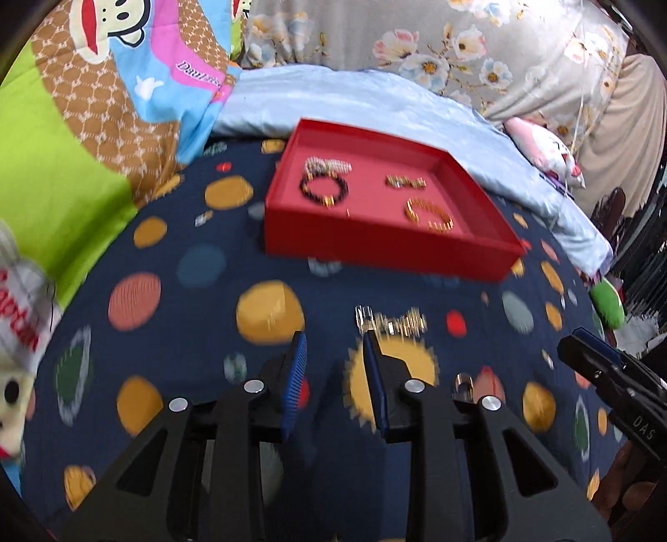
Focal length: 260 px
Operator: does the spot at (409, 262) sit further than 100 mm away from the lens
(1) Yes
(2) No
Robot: (1) Yes
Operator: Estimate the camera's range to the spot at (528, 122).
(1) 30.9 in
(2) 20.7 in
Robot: (1) 30.9 in
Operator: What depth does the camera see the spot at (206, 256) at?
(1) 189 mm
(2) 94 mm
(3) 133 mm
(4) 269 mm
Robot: (1) 189 mm
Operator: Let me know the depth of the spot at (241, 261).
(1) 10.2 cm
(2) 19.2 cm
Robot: (2) 19.2 cm
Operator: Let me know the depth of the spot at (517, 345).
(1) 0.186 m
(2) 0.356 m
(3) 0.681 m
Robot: (1) 0.186 m
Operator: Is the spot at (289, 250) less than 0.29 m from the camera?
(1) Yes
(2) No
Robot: (1) Yes
